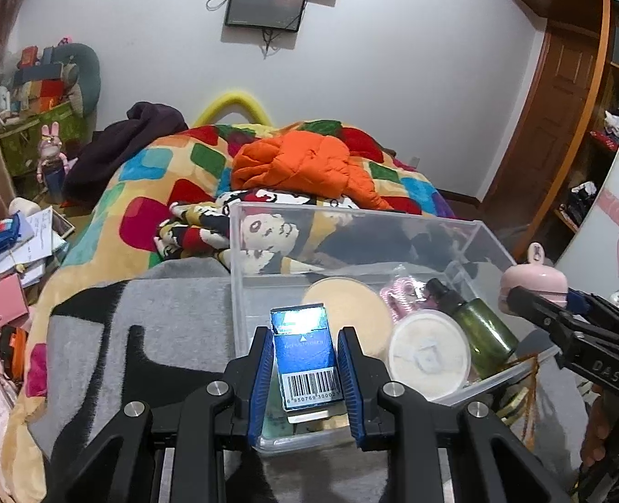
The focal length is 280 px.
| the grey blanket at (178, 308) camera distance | 8 inches |
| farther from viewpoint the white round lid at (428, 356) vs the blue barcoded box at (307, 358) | The white round lid |
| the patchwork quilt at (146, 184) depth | 22 inches |
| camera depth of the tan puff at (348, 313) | 6 inches |
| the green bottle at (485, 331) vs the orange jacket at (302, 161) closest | The green bottle |
